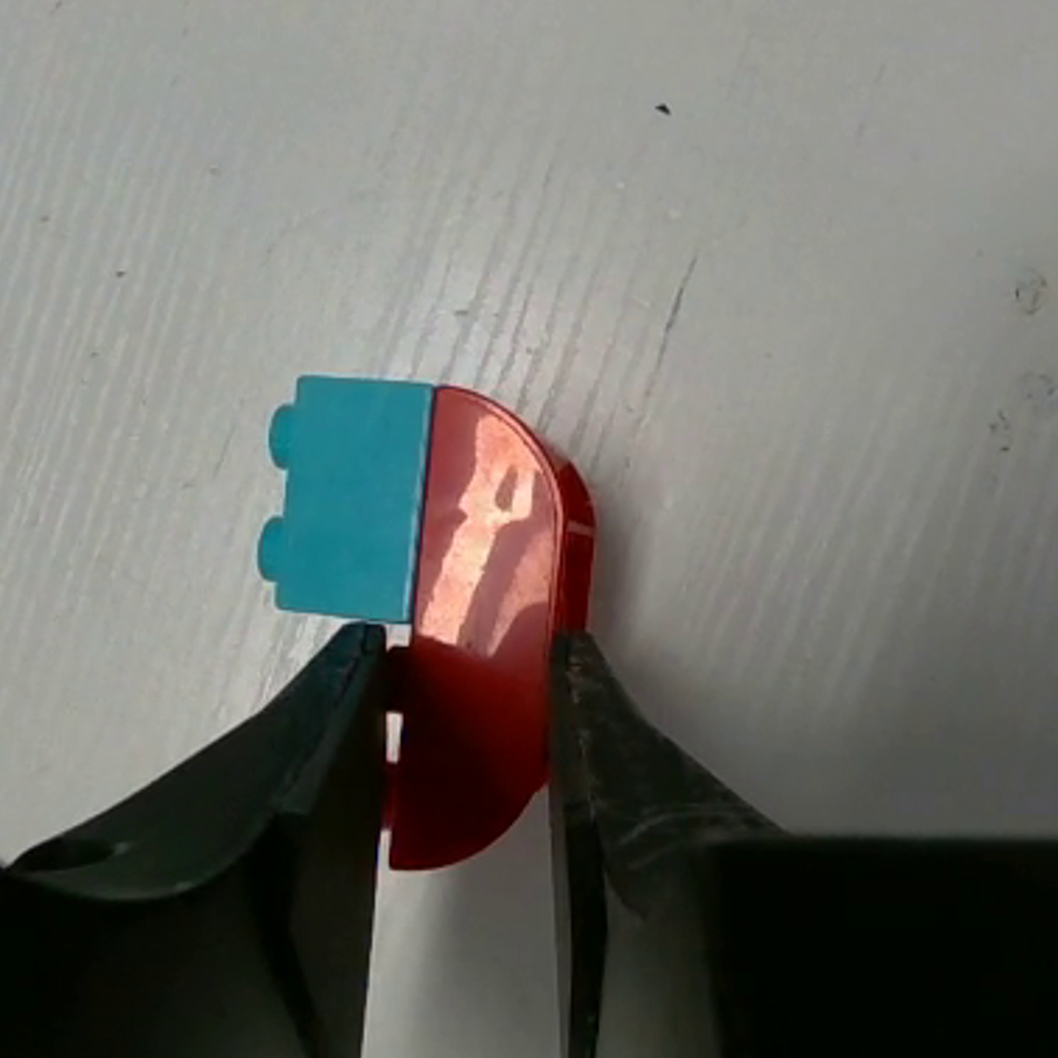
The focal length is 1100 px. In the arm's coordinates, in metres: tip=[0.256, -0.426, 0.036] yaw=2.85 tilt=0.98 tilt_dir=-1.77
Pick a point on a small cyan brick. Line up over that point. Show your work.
Small cyan brick: pixel (351, 533)
Going straight down, the gripper lands at: (471, 657)
Offset right in the picture ≈ -0.014 m
Offset up in the picture ≈ 0.017 m
Picture right, in the arm's axes = (cos(yaw), sin(yaw)) = (cos(2.85), sin(2.85)) = (-0.958, 0.287)
Picture up, in the arm's axes = (-sin(yaw), cos(yaw)) = (-0.287, -0.958)
Move = offset right × picture right + offset up × picture up = -0.014 × (-0.958, 0.287) + 0.017 × (-0.287, -0.958) = (0.009, -0.020) m
New position = tip + move = (0.256, -0.426) + (0.009, -0.020) = (0.265, -0.446) m
Distance to move = √(0.009² + (-0.020)²) = 0.022 m
Lined up to begin with (within 0.02 m)? 0.022 ≥ 0.02, so no
